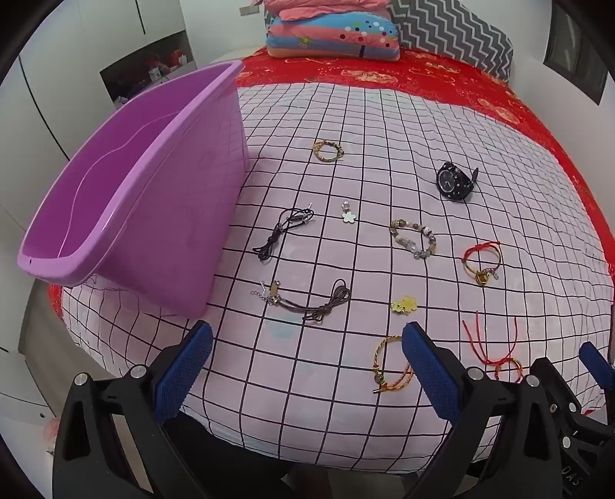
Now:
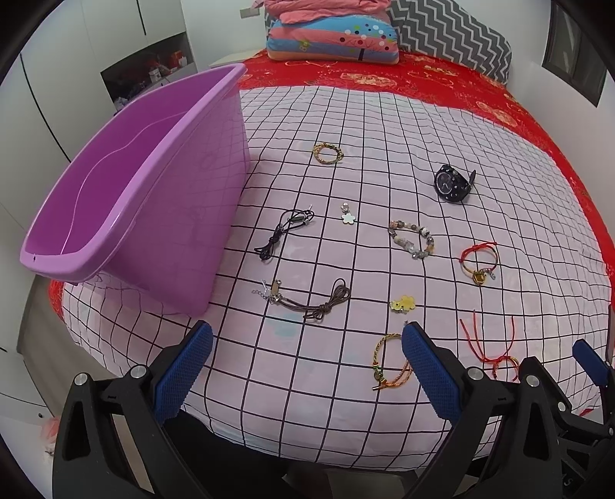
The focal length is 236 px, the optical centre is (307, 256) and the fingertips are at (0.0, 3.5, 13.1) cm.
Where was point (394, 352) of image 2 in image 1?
[395, 354]
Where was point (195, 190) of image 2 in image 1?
[193, 189]
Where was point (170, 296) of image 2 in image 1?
[167, 298]
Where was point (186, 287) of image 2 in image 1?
[185, 288]
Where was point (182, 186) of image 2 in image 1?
[176, 186]
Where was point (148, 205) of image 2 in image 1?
[141, 206]
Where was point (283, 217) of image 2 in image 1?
[282, 216]
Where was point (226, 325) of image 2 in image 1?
[224, 326]
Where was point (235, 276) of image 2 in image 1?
[234, 276]
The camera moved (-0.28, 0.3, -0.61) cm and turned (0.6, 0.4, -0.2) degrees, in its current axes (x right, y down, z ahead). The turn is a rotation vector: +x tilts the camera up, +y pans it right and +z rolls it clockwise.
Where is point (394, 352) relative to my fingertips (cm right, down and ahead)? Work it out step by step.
In image 1: (395, 354)
Lens distortion: too large to triangulate
Depth by eye ≈ 23.2 cm
Right of the camera ≈ 9.5 cm
Down from the camera ≈ 10.6 cm
From the fingertips = (right, down, depth) - fingertips = (9.5, 10.6, 23.2) - (0.0, 3.5, 13.1) = (9.5, 7.1, 10.1) cm
Would closing now pinch that exact spot? no
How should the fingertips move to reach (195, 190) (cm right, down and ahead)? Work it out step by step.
In image 1: (193, 189)
Lens distortion: too large to triangulate
Depth by eye ≈ 20.8 cm
Right of the camera ≈ -11.1 cm
Down from the camera ≈ -6.6 cm
From the fingertips = (right, down, depth) - fingertips = (-11.1, -6.6, 20.8) - (0.0, 3.5, 13.1) = (-11.1, -10.1, 7.7) cm
Would closing now pinch that exact spot? no
